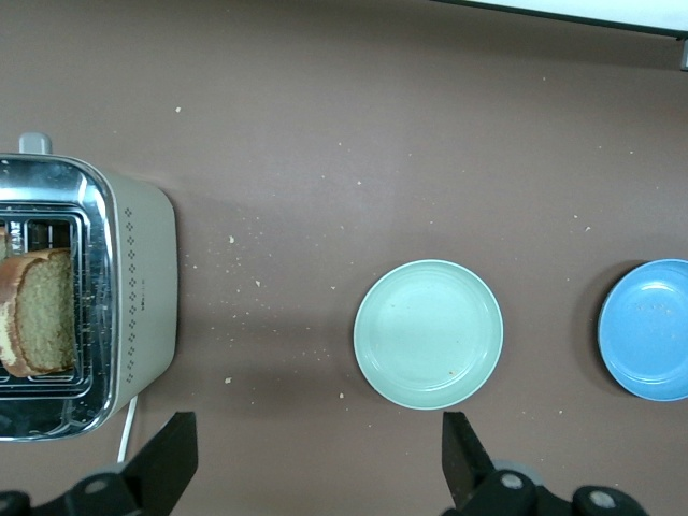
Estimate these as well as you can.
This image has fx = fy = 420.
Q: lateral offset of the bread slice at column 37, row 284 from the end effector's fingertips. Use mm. That's 243 mm to the left.
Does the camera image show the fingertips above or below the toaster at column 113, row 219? The fingertips appear below the toaster at column 113, row 219 in the camera image.
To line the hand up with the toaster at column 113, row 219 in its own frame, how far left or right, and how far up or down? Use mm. Go 195 mm to the left and 82 mm up.
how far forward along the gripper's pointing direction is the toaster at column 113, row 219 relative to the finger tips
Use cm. 20.6 cm in the pointing direction.
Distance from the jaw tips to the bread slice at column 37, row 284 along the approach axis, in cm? It's 17.5 cm.
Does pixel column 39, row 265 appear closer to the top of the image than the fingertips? Yes.
